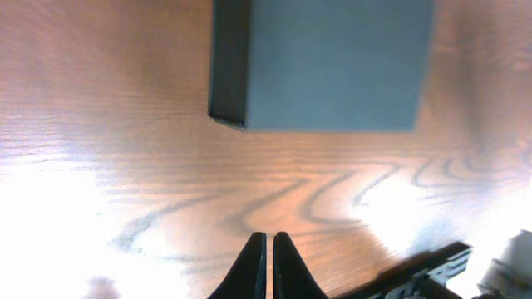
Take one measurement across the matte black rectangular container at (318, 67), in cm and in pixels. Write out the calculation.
Physical span ~ 21.9 cm
Opposite edges: (211, 65), (426, 65)
Span in the image = 426 - 211 = 215 px
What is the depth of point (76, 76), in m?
0.21
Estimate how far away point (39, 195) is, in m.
0.21
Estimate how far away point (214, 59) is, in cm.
25.5
